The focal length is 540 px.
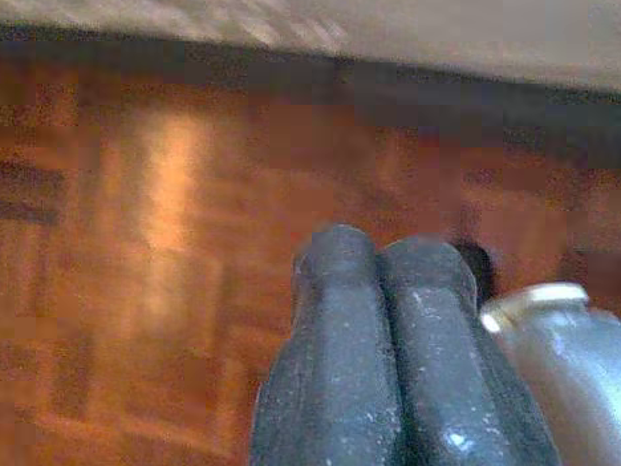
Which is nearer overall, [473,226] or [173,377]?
[473,226]

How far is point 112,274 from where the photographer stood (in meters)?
0.745

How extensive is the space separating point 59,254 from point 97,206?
9.0cm

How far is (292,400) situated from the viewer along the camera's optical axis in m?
0.060

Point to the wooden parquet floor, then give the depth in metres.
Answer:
(106,272), 0.746 metres

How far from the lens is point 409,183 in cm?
65.6

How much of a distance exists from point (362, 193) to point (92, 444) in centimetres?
52.8

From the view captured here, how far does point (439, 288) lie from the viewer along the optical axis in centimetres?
7.3

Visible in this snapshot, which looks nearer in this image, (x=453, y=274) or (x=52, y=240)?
(x=453, y=274)

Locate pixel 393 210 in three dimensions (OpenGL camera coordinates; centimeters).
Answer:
(10.4, 2.8, -66.3)

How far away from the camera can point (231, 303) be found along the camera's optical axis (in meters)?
0.717

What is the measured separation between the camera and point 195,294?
0.725m

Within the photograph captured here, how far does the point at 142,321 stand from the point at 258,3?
1.743 feet

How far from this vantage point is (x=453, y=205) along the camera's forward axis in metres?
0.648

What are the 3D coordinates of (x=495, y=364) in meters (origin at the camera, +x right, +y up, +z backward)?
(0.022, -0.016, -0.062)

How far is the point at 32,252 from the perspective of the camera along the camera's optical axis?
2.508 ft

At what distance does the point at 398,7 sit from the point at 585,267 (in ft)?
1.502

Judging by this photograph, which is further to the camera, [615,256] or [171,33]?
[615,256]
